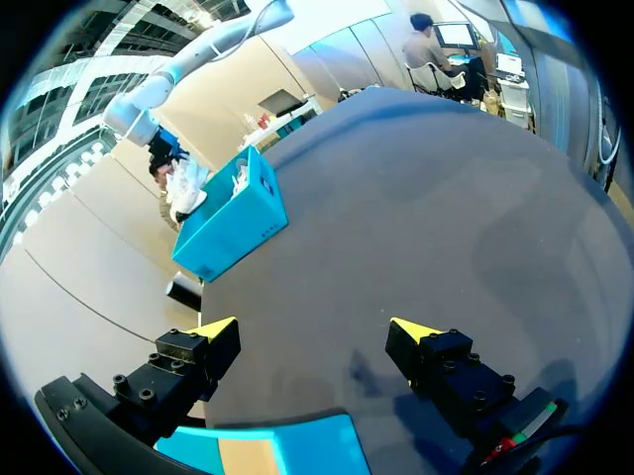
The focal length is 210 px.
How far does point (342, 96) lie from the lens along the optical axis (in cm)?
156.9

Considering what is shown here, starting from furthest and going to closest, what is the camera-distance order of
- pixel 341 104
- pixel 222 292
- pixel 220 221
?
pixel 341 104, pixel 222 292, pixel 220 221

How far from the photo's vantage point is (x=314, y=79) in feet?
5.609

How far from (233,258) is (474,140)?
661mm

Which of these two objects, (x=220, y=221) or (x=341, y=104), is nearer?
(x=220, y=221)

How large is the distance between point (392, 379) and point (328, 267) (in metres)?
0.213

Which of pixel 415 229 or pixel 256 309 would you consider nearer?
pixel 415 229

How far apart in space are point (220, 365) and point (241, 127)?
259.1cm

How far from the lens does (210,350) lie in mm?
72

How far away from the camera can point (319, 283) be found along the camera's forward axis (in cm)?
35.2

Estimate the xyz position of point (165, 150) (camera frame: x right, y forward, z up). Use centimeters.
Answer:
(-45.0, 47.0, 27.8)

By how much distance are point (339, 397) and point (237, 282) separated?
0.357m

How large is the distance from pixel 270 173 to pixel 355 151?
11.30 inches

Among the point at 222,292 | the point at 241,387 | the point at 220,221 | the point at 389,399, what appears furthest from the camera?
the point at 222,292

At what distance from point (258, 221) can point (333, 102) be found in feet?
6.805

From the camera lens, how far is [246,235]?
19.02 inches

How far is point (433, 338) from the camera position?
7.2 cm

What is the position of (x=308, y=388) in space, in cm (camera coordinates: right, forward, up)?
(-0.9, 25.1, -21.1)

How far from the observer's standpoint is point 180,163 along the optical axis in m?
0.490

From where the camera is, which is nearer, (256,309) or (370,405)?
(370,405)

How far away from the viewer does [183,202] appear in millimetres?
477

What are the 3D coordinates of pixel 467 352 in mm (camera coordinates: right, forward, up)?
(63, 61, -46)

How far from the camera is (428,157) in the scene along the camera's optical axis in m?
0.375
